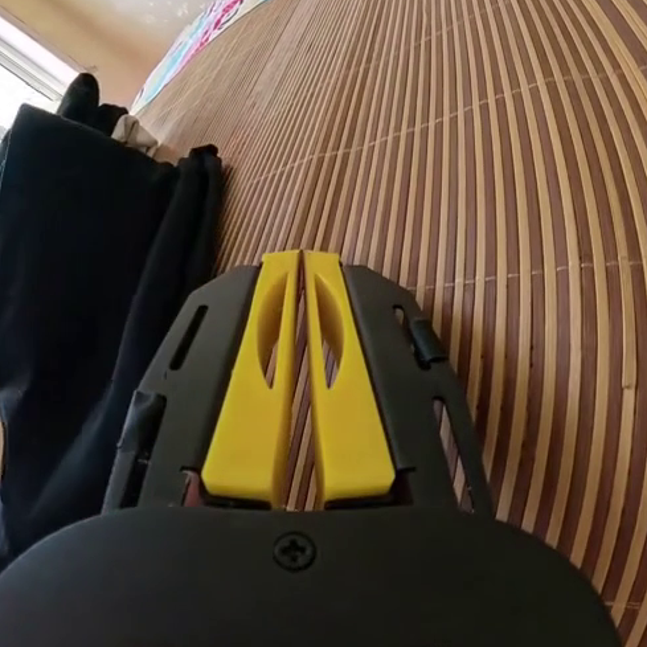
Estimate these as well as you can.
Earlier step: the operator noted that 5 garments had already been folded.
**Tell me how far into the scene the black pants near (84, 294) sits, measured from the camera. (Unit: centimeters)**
30.5 cm

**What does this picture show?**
A black gripper with yellow fingers is held over a striped brown mat, with dark fabric lying to the left.

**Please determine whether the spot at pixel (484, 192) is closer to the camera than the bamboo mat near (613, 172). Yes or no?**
no

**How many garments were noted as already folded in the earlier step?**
5 garments

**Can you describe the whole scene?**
A black gripper with two yellow fingers reaches in from the bottom of the view, over a mat of light and dark brown strips. Dark cloth lies on the left side. A bright window and a patch of colorful patterned material can be seen toward the top left.

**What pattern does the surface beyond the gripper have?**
Light and dark brown stripes

